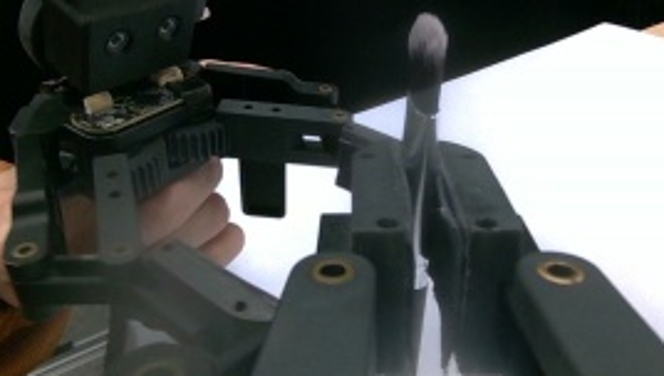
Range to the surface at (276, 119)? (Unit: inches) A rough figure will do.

about 8 in

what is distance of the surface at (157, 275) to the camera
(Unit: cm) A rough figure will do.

about 13 cm

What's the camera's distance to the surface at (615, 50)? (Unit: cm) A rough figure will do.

about 48 cm

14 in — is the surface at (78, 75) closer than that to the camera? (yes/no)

yes

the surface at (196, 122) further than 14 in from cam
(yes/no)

no

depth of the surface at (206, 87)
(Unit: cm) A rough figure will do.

about 20 cm

